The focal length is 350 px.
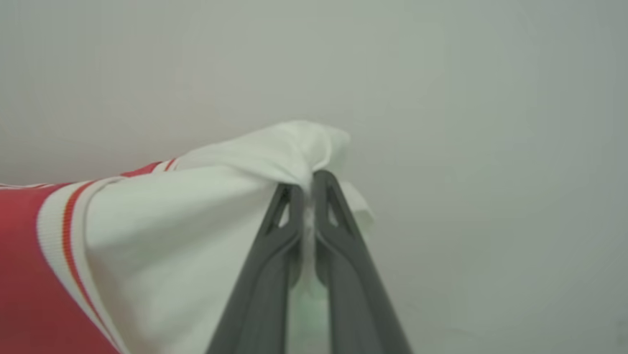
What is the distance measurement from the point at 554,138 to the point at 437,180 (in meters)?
0.095

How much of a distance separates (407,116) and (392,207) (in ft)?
0.275

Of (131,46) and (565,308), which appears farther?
(565,308)

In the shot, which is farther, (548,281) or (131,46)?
(548,281)

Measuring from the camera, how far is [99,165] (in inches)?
12.08

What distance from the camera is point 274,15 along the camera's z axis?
0.245 metres

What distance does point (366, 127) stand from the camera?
0.932ft

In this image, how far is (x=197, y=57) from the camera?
10.27 inches

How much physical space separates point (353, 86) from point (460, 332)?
29.2 centimetres

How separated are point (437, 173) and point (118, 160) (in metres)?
0.278

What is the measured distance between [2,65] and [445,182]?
1.245 feet

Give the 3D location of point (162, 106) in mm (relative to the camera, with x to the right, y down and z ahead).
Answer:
(-124, -58, 279)

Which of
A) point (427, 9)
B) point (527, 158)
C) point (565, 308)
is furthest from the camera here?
point (565, 308)

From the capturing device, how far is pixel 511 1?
229 millimetres

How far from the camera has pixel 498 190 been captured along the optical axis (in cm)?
30.5

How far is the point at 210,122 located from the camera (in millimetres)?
284

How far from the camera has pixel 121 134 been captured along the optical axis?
29.2cm

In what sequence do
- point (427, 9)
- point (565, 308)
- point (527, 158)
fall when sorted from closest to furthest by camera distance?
point (427, 9), point (527, 158), point (565, 308)

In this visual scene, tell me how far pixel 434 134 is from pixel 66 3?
0.298 meters

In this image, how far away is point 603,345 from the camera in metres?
0.388

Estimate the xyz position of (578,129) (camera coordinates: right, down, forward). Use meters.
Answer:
(0.208, -0.037, 0.274)

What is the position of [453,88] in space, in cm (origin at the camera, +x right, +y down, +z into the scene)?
(10.5, -6.8, 26.5)

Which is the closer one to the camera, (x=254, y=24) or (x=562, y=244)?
(x=254, y=24)
